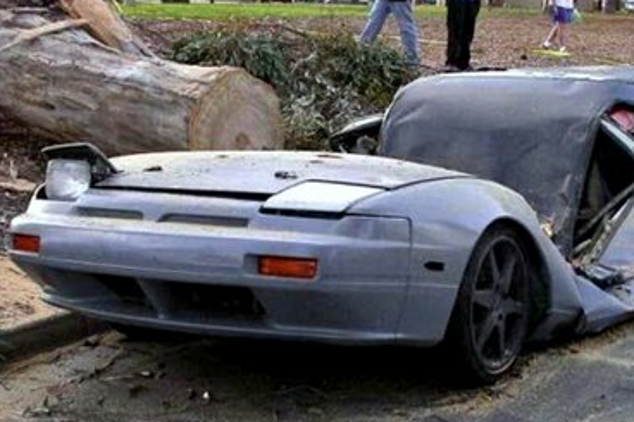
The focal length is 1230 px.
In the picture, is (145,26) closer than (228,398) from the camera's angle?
No

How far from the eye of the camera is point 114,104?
769 cm

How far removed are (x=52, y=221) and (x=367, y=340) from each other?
129 cm

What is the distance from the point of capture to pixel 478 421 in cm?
453

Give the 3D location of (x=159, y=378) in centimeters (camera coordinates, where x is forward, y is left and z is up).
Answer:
(508, 64, -68)

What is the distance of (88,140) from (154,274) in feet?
12.1

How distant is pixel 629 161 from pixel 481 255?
1.77 m

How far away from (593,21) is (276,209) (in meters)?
32.2

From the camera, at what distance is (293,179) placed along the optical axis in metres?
4.66

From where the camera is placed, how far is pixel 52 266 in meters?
4.63

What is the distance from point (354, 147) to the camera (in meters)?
6.63

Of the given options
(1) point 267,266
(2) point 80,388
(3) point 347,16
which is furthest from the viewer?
(3) point 347,16

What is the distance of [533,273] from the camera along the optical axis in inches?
199

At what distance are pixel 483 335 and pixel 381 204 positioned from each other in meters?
0.77

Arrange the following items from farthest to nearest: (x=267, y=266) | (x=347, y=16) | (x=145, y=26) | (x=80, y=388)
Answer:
(x=347, y=16), (x=145, y=26), (x=80, y=388), (x=267, y=266)

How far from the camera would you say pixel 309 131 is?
30.5 feet

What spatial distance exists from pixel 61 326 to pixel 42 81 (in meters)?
2.77

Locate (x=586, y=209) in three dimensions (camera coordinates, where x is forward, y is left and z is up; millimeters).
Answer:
(6059, -1337, 8)

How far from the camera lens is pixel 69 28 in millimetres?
8350

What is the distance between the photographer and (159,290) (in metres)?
4.45

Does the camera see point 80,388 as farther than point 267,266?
Yes

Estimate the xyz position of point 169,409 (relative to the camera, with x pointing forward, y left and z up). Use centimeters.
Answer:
(472, 55, -75)

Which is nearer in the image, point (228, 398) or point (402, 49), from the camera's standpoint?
point (228, 398)
